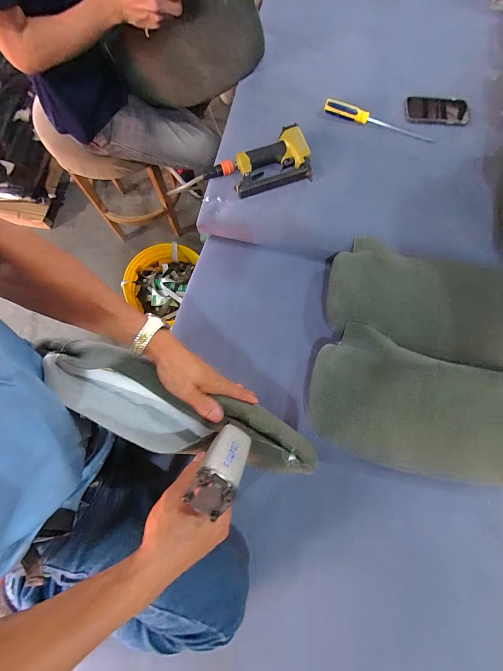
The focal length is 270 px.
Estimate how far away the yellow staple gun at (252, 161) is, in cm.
63.3
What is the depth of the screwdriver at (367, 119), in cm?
66.4
